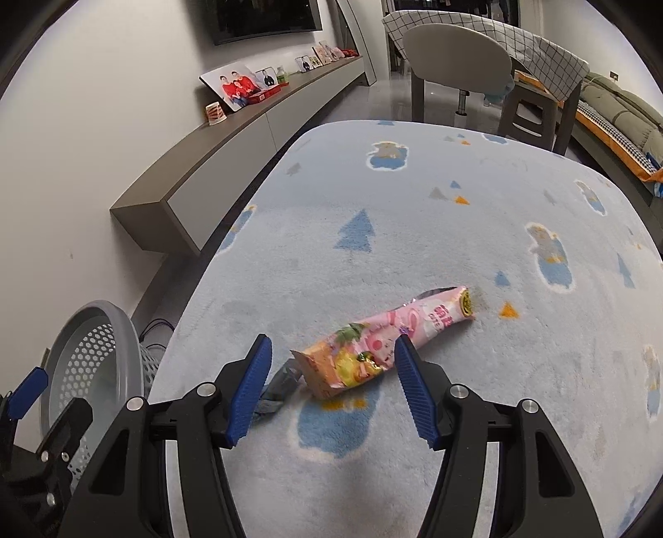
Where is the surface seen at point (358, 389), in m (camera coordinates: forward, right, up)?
(0.154, 0.016, -0.069)

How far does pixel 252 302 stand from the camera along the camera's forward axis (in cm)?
20.4

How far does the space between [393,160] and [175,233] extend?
0.550 m

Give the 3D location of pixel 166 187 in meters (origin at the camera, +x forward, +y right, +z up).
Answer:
(0.500, -0.413, 0.237)

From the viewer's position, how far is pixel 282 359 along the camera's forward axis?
17.3cm

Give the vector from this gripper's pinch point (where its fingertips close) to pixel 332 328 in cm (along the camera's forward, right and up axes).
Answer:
(5.2, -0.1, 0.3)

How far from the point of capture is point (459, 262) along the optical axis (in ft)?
0.651

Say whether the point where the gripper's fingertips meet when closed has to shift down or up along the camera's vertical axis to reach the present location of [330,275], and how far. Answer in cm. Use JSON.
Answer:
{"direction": "up", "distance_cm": 4.3}

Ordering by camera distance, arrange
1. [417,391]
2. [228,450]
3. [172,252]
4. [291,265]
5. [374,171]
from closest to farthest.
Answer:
[417,391] < [228,450] < [291,265] < [374,171] < [172,252]

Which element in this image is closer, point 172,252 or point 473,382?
point 473,382

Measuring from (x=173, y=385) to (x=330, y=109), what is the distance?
2.164 m

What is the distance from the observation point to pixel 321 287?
20.3 centimetres

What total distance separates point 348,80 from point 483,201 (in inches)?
80.65

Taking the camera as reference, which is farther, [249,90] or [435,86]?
[435,86]

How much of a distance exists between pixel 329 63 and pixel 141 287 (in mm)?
2029

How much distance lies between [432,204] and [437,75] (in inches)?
28.52

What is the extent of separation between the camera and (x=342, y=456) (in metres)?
0.130

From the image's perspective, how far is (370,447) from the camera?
0.131m

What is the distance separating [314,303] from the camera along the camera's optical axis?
0.641 ft

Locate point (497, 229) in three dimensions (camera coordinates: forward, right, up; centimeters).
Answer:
(21.4, 16.6, 5.4)

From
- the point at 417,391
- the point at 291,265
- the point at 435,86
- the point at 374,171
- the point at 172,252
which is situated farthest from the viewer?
the point at 435,86

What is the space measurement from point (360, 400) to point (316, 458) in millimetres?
48

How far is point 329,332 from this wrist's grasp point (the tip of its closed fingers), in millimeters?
52

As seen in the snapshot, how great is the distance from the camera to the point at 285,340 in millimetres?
181

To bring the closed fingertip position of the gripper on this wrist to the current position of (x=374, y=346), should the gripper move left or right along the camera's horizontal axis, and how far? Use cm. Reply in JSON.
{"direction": "right", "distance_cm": 2.3}

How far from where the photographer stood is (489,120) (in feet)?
4.916

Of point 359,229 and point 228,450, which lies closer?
point 228,450
